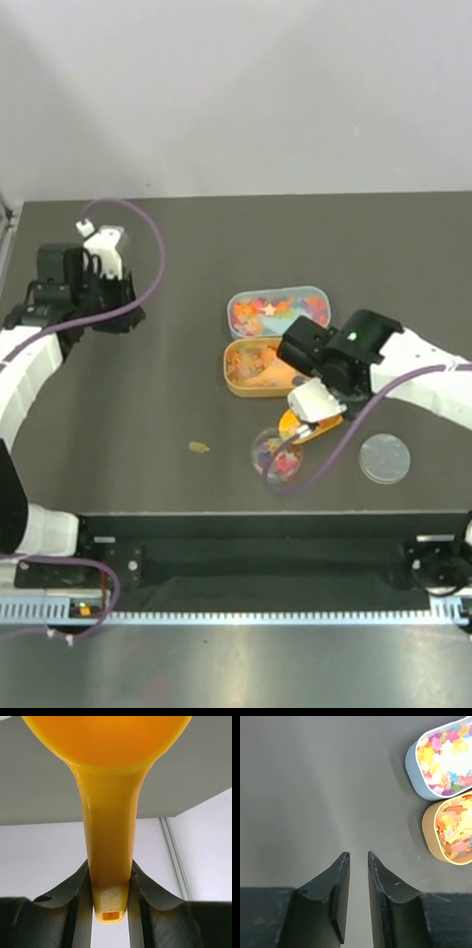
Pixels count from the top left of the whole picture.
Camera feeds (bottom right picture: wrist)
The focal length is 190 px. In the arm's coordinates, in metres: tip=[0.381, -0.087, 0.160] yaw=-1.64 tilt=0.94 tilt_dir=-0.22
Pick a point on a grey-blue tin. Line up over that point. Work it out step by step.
Grey-blue tin: pixel (412, 769)
Spot straight below the gripper: (340, 850)
Offset right in the image ~ 0.107 m
Offset up in the image ~ 0.122 m
Image right, in the arm's axes = (cos(yaw), sin(yaw)) = (cos(-1.64), sin(-1.64)) = (-0.069, -0.998)
Image up, in the arm's axes = (-sin(yaw), cos(yaw)) = (0.998, -0.069)
Move = offset right * image right + offset up * image up = 0.107 * (-0.069, -0.998) + 0.122 * (0.998, -0.069) = (0.114, -0.115) m
Goal = tip + move = (0.381, -0.087) + (0.114, -0.115) = (0.495, -0.202) m
Length of the move = sqrt(0.114**2 + (-0.115)**2) = 0.162 m
Lined up to begin with (within 0.02 m)? 0.162 >= 0.02, so no
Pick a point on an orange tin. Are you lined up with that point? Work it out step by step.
Orange tin: pixel (432, 837)
Spot straight below the gripper: (340, 850)
Offset right in the image ~ 0.138 m
Offset up in the image ~ 0.020 m
Image right, in the arm's axes = (cos(yaw), sin(yaw)) = (cos(-1.64), sin(-1.64)) = (-0.069, -0.998)
Image up, in the arm's axes = (-sin(yaw), cos(yaw)) = (0.998, -0.069)
Move = offset right * image right + offset up * image up = 0.138 * (-0.069, -0.998) + 0.020 * (0.998, -0.069) = (0.010, -0.139) m
Goal = tip + move = (0.381, -0.087) + (0.010, -0.139) = (0.391, -0.226) m
Length of the move = sqrt(0.010**2 + (-0.139)**2) = 0.139 m
Lined up (within 0.02 m)? 0.139 >= 0.02, so no
